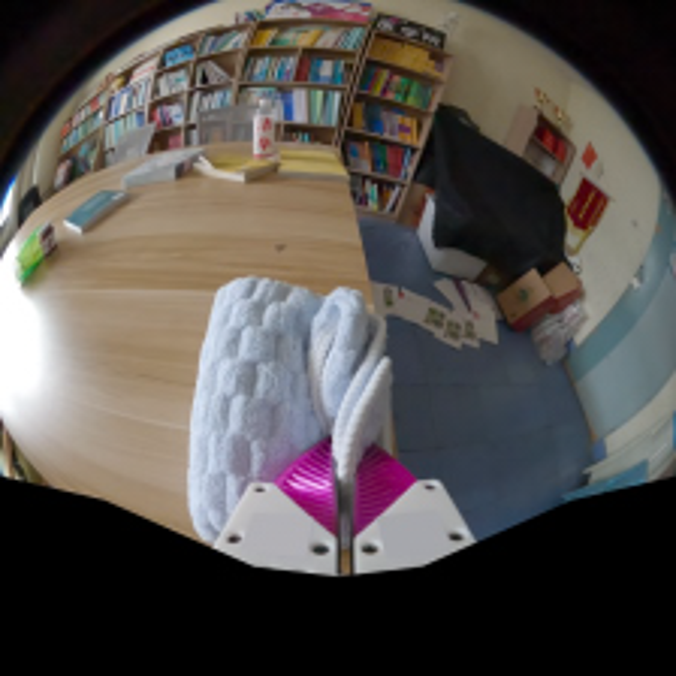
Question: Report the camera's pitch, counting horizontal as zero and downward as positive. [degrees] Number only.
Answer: 51

